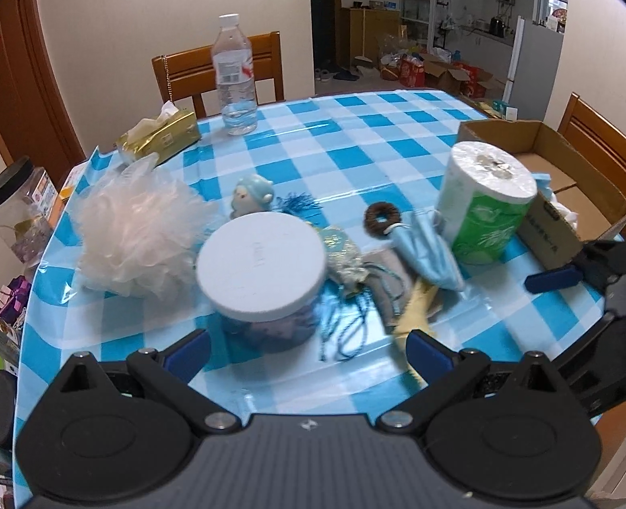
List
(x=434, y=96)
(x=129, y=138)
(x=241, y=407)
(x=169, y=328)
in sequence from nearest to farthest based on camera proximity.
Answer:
(x=241, y=407) → (x=169, y=328) → (x=129, y=138) → (x=434, y=96)

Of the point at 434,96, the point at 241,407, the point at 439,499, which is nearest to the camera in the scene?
the point at 439,499

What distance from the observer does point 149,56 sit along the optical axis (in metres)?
1.386

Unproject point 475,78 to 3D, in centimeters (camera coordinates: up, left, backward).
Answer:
(207.0, -190.4, -269.4)

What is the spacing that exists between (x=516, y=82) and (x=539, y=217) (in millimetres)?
2264

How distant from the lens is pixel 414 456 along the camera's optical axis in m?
0.046

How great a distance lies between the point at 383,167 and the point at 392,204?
0.102m

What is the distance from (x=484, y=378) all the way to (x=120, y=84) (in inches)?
86.90

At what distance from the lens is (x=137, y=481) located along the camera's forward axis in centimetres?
3.5

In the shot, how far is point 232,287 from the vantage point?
203 millimetres

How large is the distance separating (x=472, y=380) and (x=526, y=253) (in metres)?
0.323

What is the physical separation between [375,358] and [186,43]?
2049mm

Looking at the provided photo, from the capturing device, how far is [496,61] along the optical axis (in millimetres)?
2984

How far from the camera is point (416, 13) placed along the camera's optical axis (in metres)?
2.885

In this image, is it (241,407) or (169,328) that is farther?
(169,328)

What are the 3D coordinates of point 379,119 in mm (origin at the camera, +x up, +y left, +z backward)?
(262, -129, -534)

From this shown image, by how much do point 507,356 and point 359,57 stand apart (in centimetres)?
398.2

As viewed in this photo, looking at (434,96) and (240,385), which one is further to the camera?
(434,96)

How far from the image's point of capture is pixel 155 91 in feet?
5.192

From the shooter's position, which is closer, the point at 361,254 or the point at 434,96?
the point at 361,254

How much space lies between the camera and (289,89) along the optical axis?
1.958 metres

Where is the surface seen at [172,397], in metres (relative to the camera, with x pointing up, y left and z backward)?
(-0.037, 0.037, -0.065)

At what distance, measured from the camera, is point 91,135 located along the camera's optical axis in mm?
1566
